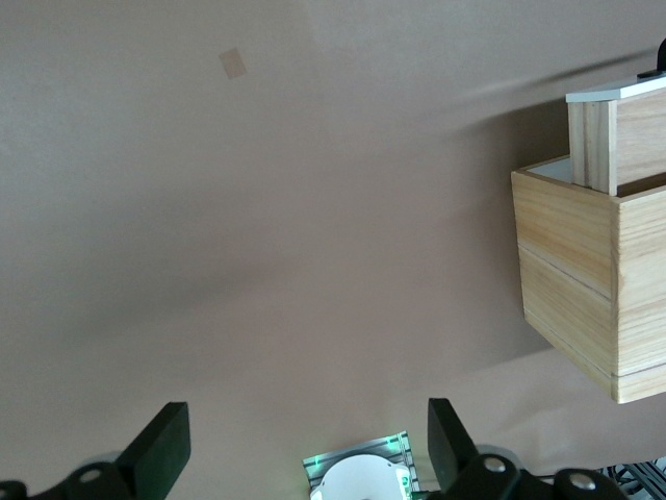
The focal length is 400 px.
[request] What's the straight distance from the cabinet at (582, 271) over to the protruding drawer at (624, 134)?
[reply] Approximately 15.9 cm.
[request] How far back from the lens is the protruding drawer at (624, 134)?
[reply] It's about 42.9 cm away.
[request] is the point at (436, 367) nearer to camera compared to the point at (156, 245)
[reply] Nope.
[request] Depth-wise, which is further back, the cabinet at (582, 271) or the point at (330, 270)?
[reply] The point at (330, 270) is the farther one.
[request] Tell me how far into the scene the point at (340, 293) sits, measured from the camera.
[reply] Approximately 60.6 cm.
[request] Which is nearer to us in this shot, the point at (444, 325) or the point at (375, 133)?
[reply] The point at (375, 133) is nearer the lens.
